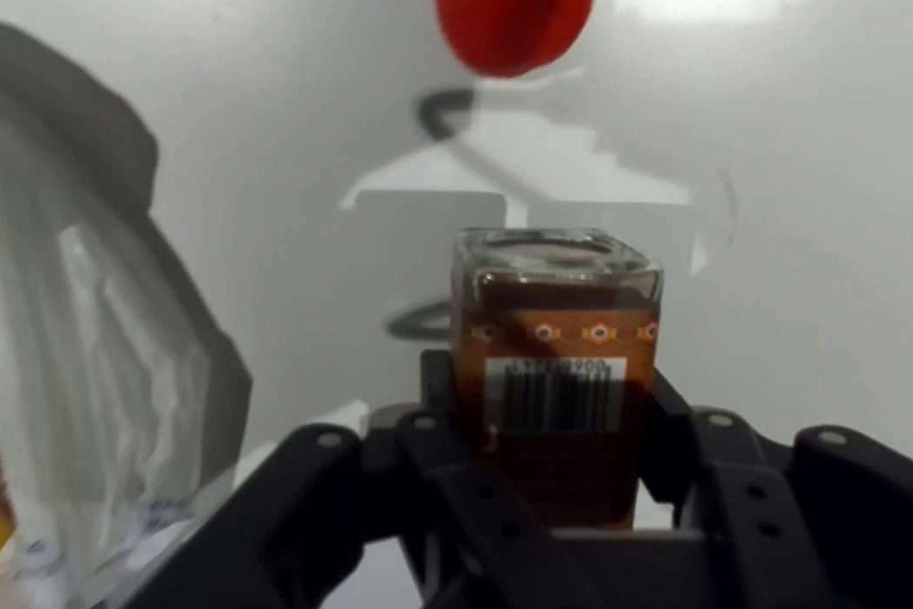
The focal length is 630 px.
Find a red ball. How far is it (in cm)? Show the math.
Location: (510, 28)
Endpoints: (443, 32), (580, 32)
Size in the image = 580 − 443 = 137 px
Real size ≈ 3.7 cm
Depth = focal length × real size ÷ size in the image = 630 × 3.7 ÷ 137 = 17.0 cm
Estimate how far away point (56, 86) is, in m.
0.219
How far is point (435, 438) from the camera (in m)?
0.120
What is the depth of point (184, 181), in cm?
23.2
